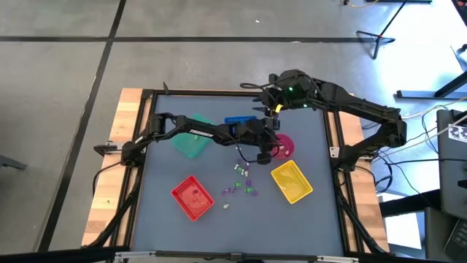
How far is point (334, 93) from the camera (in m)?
0.63
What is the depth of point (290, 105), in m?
0.70
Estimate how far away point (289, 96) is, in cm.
69.9
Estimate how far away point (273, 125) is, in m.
0.73
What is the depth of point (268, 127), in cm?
72.8
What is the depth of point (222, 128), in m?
0.84
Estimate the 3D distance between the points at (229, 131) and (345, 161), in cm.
46.8
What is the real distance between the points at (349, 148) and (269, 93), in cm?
44.9
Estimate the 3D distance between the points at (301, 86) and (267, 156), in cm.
34.8
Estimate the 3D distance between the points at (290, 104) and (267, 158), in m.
0.27
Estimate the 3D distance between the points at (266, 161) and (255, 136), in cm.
10.1
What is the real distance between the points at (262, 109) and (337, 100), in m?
0.23
